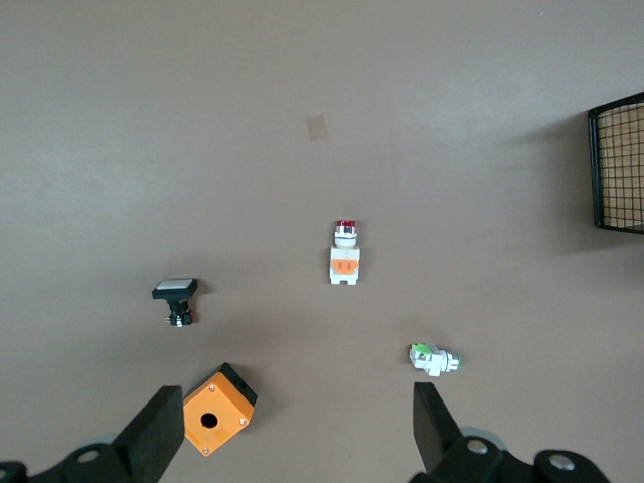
Say how far the tool tip is from the orange box at <216, 413>. around 38.4 centimetres
Say how far the tool tip is from the red button at <344, 254>. around 34.7 centimetres
Say how far the tool tip is from the white cap at <176, 299>. around 38.2 centimetres
